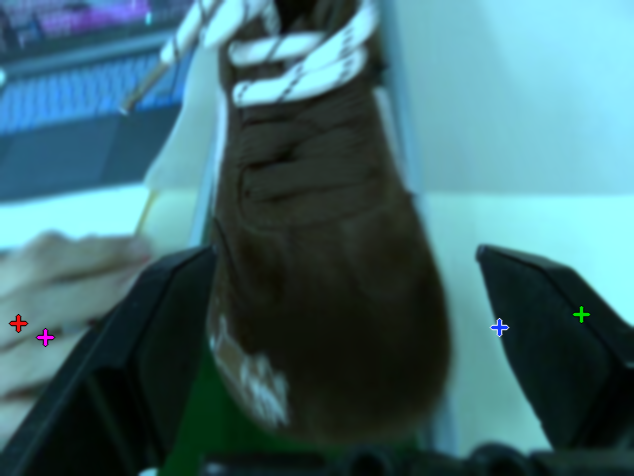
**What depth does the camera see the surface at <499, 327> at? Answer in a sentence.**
In camera coordinates, the surface at <499, 327> has a depth of 9.6 centimetres.

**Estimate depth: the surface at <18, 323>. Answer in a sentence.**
The distance between the camera and the surface at <18, 323> comes out to 14.7 centimetres.

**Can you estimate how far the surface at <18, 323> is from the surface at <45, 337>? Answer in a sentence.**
The surface at <45, 337> and the surface at <18, 323> sit about 1.1 centimetres from each other.

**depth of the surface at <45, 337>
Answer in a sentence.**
Seen from the camera, the surface at <45, 337> lies at a depth of 15.0 centimetres.

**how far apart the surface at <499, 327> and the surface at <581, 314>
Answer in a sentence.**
A string stretched from the surface at <499, 327> to the surface at <581, 314> would measure 2.9 centimetres.

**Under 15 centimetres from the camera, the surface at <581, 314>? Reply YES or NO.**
YES

